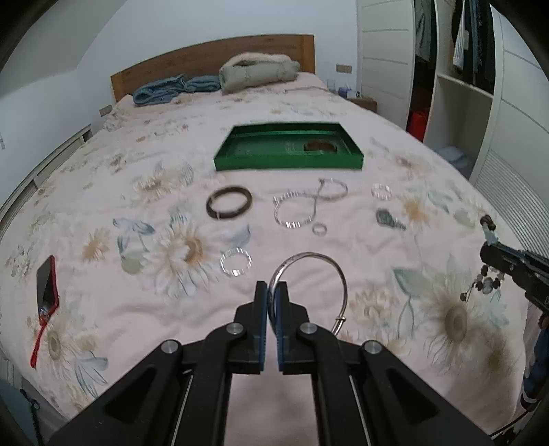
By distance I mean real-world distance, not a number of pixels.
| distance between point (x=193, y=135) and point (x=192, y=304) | 56.6 centimetres |
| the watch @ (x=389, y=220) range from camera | 28.8 centimetres |
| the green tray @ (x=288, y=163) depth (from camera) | 38.9 centimetres |
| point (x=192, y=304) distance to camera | 21.4 centimetres |
